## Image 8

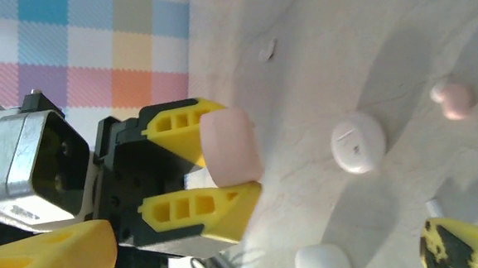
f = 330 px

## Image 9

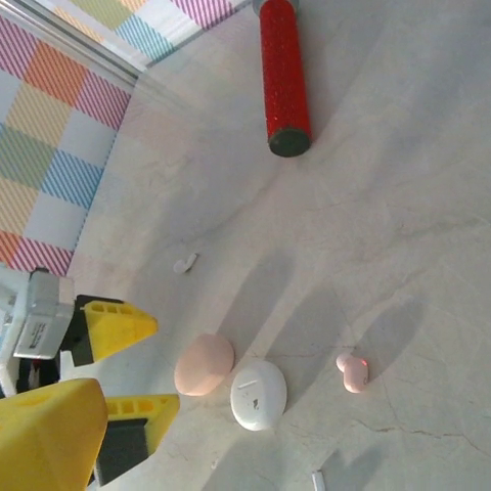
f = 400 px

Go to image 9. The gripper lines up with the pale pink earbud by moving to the right.
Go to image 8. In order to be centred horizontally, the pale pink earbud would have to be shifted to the left.
